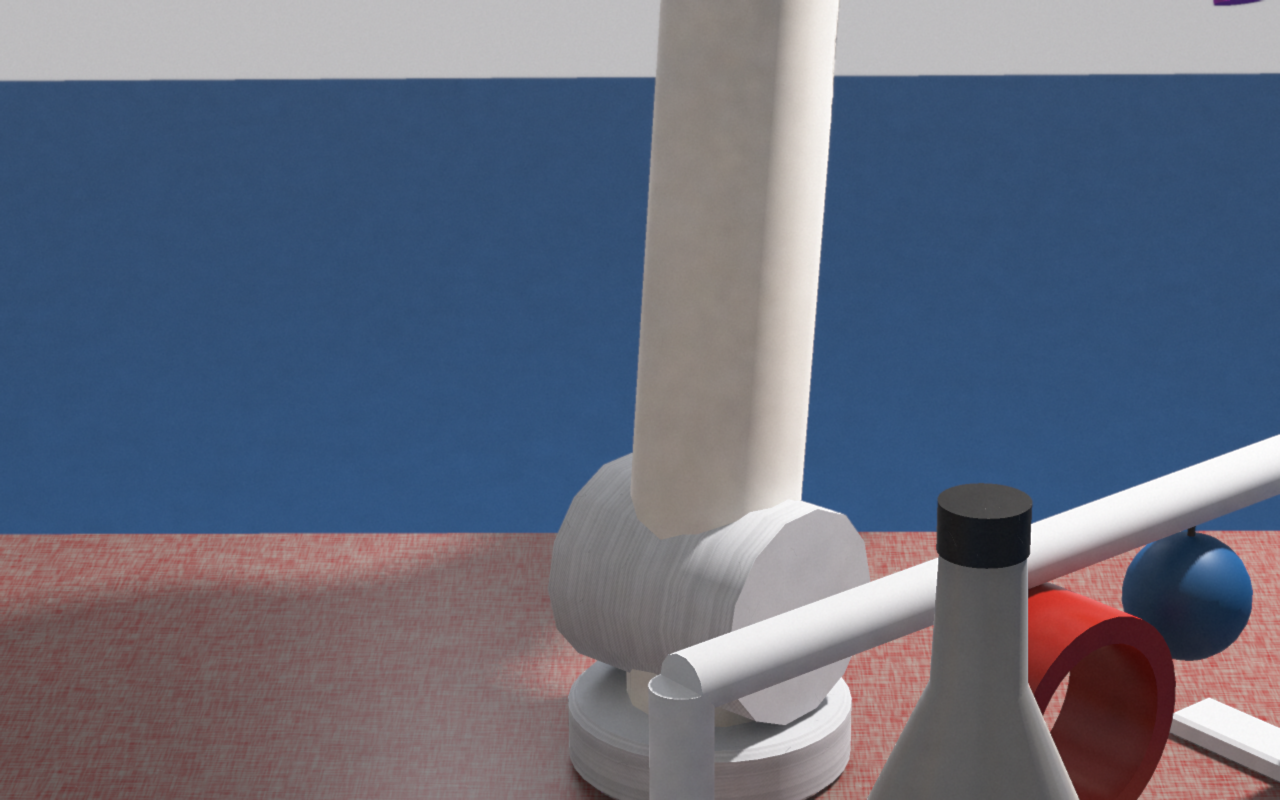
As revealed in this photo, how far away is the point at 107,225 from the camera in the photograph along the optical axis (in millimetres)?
4575

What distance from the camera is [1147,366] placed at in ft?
12.771

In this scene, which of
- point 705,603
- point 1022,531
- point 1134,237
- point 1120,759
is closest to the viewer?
point 1022,531

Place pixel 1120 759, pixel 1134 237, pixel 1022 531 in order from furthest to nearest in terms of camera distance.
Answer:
pixel 1134 237 → pixel 1120 759 → pixel 1022 531

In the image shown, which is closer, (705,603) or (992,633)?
(992,633)

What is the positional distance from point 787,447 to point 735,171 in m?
0.136

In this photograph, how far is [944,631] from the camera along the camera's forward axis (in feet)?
3.005

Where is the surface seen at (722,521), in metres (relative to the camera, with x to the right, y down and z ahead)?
(0.038, 0.056, 1.320)

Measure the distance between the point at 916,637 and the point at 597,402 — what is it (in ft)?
7.441

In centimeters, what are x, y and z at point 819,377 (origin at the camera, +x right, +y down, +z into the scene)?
(24.2, -3.0, 386.5)

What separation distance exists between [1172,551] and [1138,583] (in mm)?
20

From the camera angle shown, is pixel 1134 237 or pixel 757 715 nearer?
pixel 757 715

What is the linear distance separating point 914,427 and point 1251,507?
470 mm

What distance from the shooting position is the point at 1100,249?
4.399 metres

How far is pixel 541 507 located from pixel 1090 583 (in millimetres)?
1886

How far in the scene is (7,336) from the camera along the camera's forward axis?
4.062 metres

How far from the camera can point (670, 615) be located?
1319 mm

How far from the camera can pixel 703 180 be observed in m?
1.281

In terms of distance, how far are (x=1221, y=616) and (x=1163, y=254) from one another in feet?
10.497

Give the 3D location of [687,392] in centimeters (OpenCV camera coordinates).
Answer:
(2.2, -0.3, 130.8)

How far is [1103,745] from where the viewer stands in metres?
1.207

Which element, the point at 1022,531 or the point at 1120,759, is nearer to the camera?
the point at 1022,531

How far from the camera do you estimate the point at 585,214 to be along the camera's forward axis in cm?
460.6
